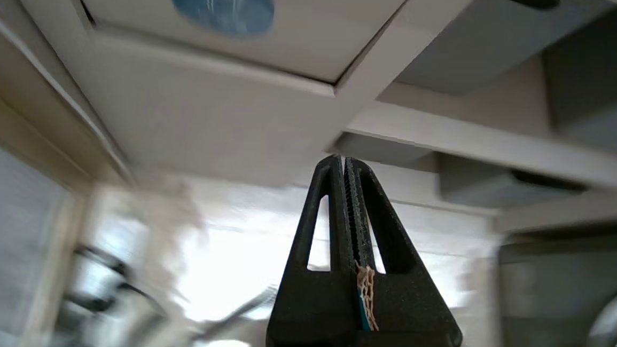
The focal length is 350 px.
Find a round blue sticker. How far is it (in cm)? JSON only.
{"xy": [232, 9], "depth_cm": 35.0}
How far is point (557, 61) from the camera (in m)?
0.746
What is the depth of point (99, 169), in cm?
81.4
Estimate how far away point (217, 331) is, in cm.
88.8
